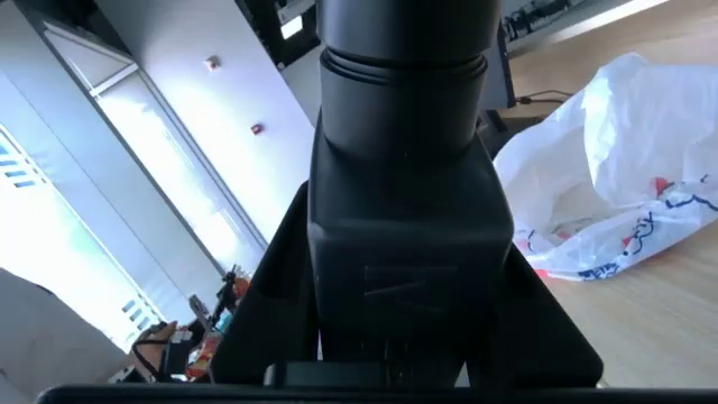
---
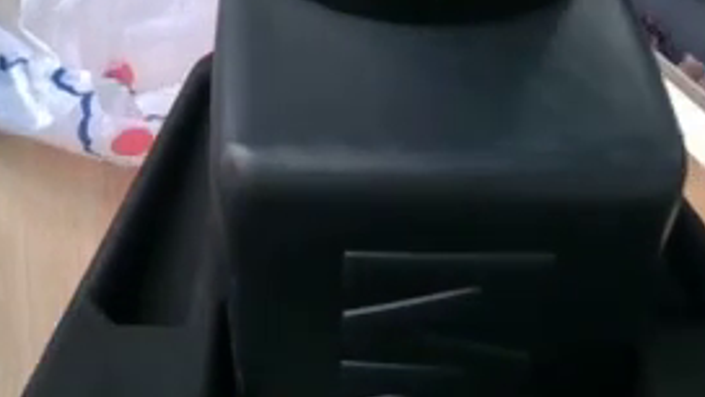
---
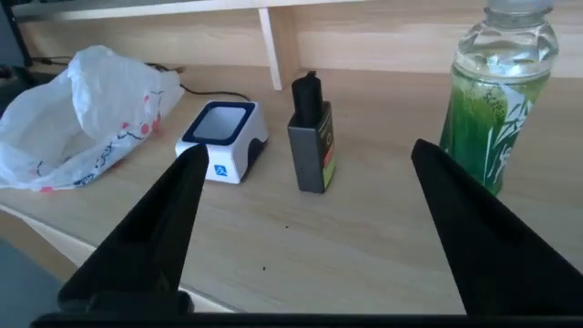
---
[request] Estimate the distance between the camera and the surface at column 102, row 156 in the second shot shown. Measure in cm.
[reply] 34.5 centimetres
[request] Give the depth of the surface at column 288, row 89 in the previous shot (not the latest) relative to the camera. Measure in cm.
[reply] 6.8 centimetres
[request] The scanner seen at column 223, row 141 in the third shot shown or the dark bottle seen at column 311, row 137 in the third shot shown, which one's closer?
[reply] the dark bottle
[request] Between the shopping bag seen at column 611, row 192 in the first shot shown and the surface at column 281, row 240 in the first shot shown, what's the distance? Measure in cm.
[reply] 40.5 centimetres
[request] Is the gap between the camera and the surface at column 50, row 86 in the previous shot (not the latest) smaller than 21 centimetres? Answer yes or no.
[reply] no
